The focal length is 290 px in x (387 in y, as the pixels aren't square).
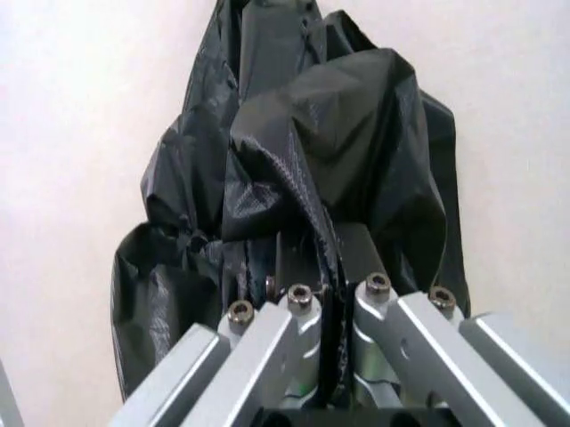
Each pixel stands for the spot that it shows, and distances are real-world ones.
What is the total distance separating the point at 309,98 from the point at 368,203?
0.169ft

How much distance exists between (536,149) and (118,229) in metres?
0.436

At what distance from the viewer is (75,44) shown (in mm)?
325

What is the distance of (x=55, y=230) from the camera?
391mm

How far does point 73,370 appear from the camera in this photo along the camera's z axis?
435 millimetres

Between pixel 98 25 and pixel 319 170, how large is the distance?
321 mm

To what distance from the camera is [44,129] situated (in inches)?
14.22

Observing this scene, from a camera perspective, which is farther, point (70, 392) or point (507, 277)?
point (70, 392)

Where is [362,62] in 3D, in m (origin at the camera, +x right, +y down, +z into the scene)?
(0.040, -0.057, 0.143)

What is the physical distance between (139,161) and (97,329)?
0.208m

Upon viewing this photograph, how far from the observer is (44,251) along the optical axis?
0.405 metres

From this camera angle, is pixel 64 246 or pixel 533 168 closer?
pixel 533 168

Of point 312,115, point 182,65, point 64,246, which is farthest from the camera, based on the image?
point 64,246

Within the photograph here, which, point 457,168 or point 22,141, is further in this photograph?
point 22,141

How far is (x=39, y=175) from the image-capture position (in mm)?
379

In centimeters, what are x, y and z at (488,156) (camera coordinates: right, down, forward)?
(17.3, -3.8, 24.1)

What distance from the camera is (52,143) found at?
36.2 centimetres

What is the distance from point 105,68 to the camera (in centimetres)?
32.2

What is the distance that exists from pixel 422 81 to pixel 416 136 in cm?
12.3

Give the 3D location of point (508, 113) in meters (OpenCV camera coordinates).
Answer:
(0.182, -0.062, 0.230)

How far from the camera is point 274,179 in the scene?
11.8 centimetres

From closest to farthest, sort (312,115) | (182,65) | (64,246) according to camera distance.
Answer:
(312,115) < (182,65) < (64,246)

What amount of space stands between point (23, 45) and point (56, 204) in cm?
14.7
